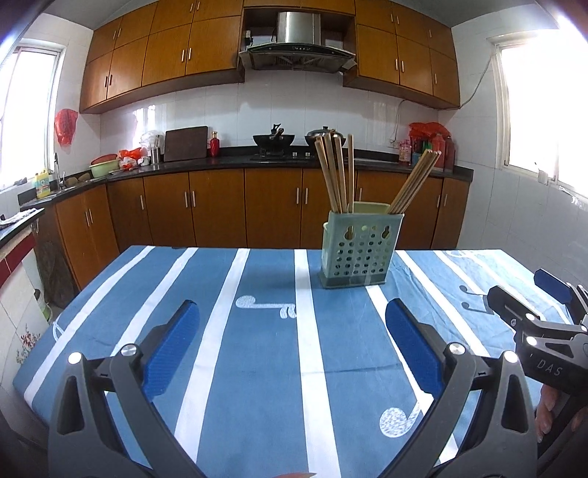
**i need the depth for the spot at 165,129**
1.686 metres.

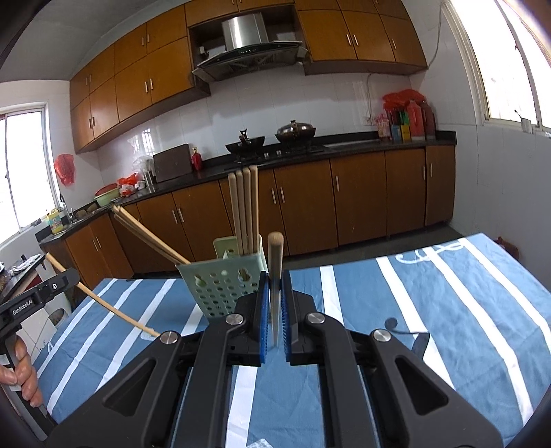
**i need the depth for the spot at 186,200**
1.448 metres.

